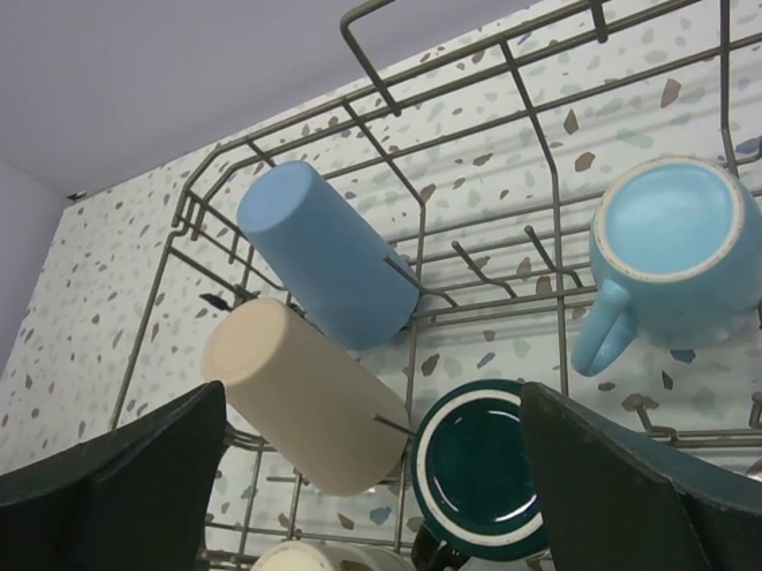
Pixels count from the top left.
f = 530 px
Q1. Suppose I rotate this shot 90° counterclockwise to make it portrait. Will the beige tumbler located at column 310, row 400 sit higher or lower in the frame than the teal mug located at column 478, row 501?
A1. Lower.

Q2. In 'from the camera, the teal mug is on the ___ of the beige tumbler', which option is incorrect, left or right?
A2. Left.

